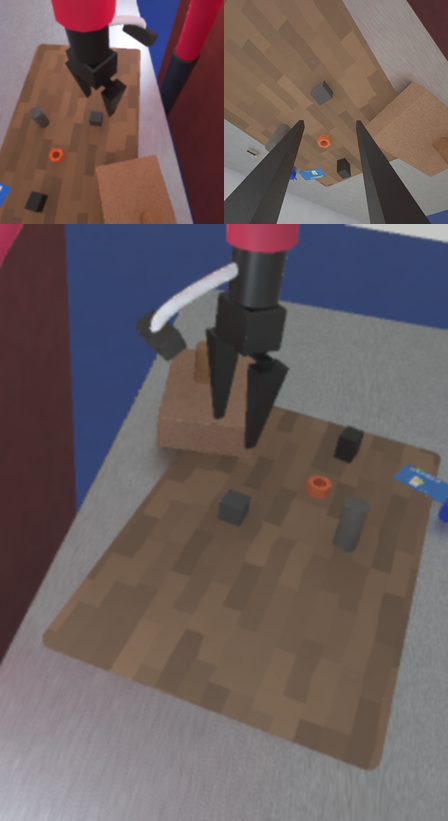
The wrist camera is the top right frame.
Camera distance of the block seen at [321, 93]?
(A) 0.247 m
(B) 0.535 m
(A)

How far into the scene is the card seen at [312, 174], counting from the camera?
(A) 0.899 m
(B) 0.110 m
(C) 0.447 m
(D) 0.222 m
(C)

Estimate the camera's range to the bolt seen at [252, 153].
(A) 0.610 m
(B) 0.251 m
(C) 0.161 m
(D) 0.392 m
(D)

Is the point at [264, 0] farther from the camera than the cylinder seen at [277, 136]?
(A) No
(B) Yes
(A)

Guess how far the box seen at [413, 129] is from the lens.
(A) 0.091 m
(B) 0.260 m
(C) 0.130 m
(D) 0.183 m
(B)

